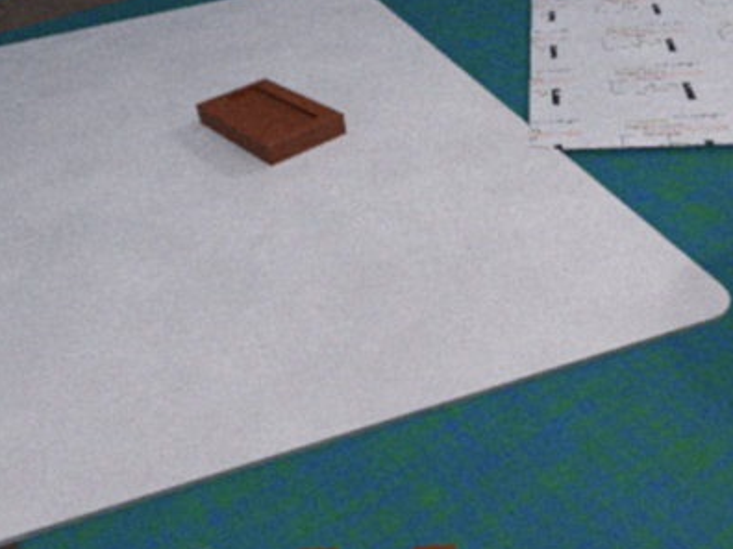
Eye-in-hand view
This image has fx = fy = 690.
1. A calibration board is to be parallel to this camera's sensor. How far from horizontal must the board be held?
54°
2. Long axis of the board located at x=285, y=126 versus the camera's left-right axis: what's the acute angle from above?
53°
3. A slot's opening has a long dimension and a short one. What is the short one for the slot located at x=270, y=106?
2.4 centimeters
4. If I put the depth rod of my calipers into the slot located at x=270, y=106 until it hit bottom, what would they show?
0.3 centimeters
